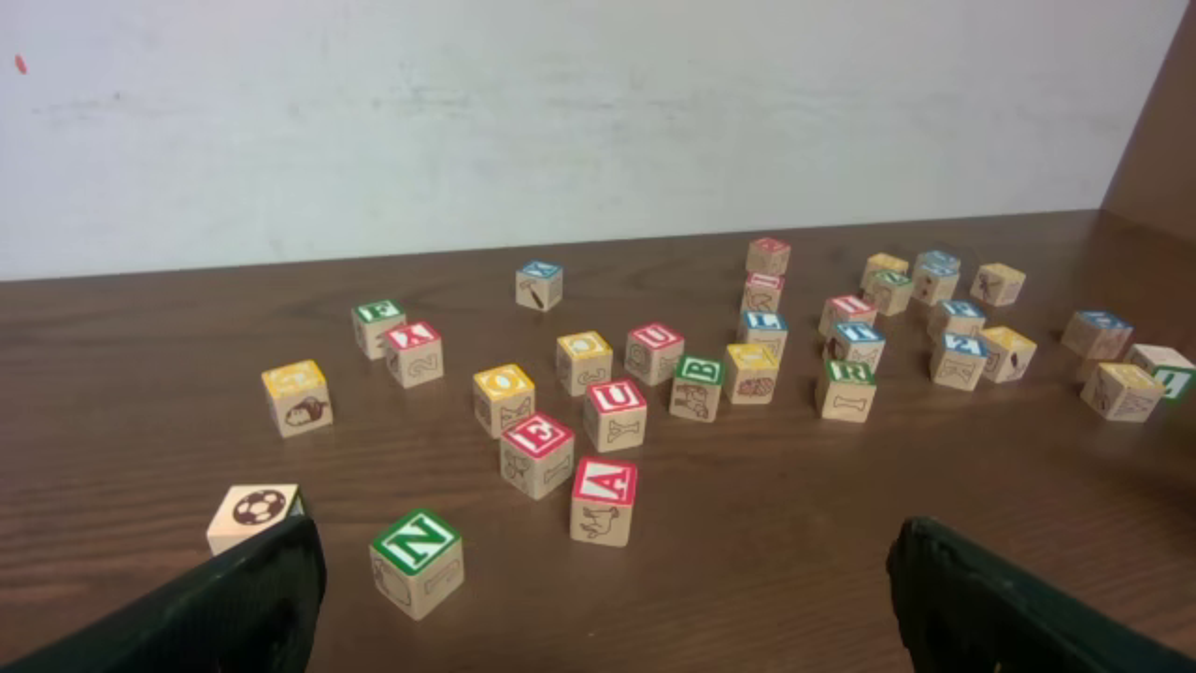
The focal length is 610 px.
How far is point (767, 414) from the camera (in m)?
0.412
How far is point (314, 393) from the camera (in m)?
0.359
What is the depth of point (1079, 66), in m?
0.764
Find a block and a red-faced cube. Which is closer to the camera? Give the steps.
Block: at (417, 554), depth ≈ 25.9 cm
Red-faced cube: at (617, 404), depth ≈ 35.9 cm
Compare the depths: 25.9 < 35.9
Closer: block
